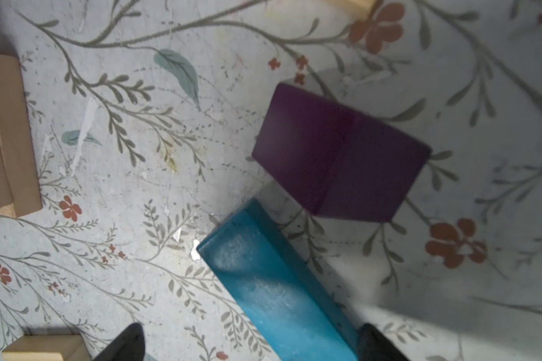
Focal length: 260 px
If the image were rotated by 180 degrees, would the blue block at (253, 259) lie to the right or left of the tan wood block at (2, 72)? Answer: left
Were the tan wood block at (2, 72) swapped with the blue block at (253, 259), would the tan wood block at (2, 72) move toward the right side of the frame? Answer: yes
